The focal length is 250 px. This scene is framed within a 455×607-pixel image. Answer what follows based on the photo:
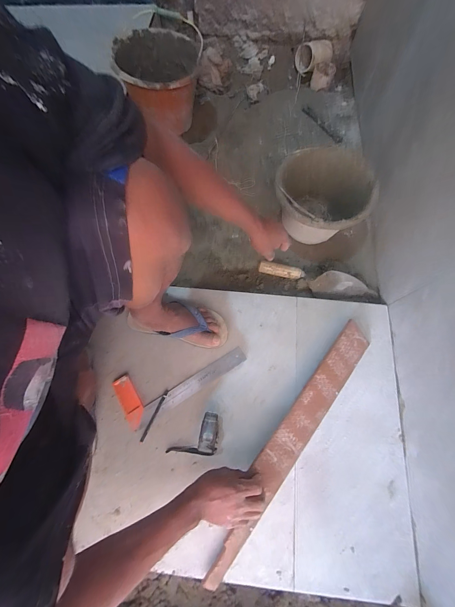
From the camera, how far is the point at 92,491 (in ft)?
1.751

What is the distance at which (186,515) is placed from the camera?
41.3 cm

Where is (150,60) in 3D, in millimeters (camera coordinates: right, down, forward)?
(-273, -864, 889)

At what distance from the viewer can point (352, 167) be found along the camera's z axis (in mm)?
685

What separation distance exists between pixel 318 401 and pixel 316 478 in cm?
15.9

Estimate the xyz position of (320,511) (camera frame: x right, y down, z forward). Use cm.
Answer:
(19.4, 43.0, 51.7)

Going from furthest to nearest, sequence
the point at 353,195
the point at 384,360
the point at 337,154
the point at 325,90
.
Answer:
1. the point at 325,90
2. the point at 353,195
3. the point at 337,154
4. the point at 384,360

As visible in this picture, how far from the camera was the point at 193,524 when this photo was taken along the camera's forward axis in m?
0.418

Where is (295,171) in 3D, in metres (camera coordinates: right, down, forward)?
(0.200, -0.386, 0.732)

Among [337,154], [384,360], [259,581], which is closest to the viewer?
[259,581]

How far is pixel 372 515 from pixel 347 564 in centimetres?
10.0

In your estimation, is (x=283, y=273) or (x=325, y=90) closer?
(x=283, y=273)

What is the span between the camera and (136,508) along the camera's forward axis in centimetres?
51.7

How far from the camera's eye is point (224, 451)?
55.8 centimetres

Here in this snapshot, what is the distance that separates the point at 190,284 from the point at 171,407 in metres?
0.330

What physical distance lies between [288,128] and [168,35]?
1.624ft

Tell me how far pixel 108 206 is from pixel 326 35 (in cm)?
147.6

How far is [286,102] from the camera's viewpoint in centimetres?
100.9

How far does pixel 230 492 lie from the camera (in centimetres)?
43.2

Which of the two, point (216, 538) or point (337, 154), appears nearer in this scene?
point (216, 538)

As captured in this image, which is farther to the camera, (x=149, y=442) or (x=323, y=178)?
(x=323, y=178)

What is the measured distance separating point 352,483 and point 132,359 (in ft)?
1.845

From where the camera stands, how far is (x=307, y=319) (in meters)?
0.649
